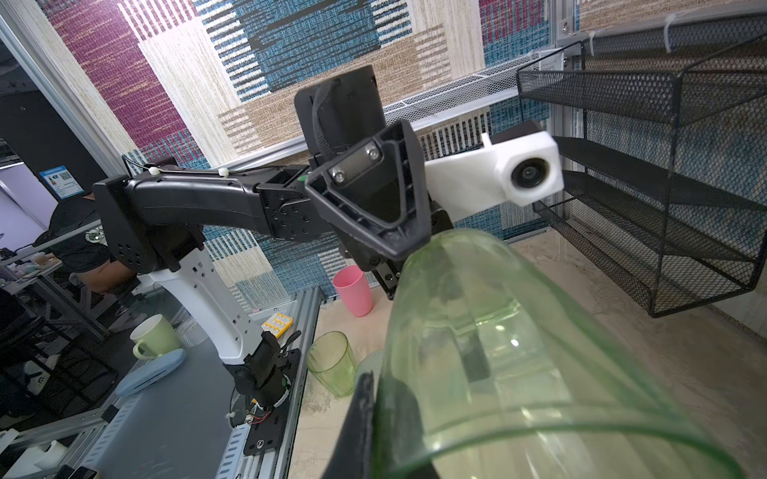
[request] Give the horizontal offset in the image from the fingertips to the rack @ (680,118). Report lengths in cm. Format: JSON Use signs: + is right.
[reply] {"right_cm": 28.2}
[request] Is it an upward or downward move in the gripper's image to point at the rack @ (680,118)? Format: JSON
[reply] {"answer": "up"}
[request] Along the gripper's axis, how far is the rack @ (680,118) ahead of the jaws? Report lengths in cm. Format: JSON
[reply] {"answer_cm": 21.3}
